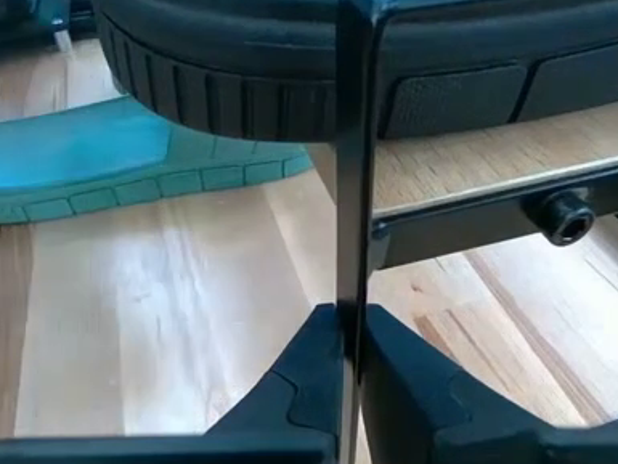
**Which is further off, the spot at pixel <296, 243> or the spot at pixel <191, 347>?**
the spot at pixel <296, 243>

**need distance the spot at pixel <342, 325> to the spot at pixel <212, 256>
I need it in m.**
0.194 m

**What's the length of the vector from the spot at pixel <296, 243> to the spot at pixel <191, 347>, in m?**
0.082 m

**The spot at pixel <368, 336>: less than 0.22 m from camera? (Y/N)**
Y

